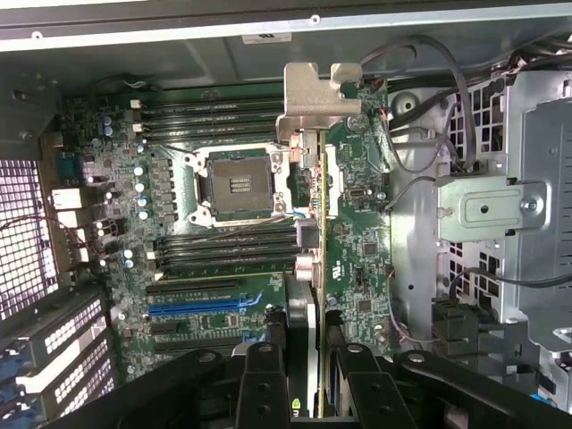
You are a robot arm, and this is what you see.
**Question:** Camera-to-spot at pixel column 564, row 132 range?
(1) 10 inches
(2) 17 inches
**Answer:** 1

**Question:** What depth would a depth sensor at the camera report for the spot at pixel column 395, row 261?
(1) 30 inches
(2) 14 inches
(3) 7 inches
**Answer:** 2

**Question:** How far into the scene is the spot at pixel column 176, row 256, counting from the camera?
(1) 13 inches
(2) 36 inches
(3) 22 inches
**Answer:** 1

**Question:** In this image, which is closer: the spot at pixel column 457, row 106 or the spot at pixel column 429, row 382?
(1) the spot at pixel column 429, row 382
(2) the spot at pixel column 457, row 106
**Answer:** 1

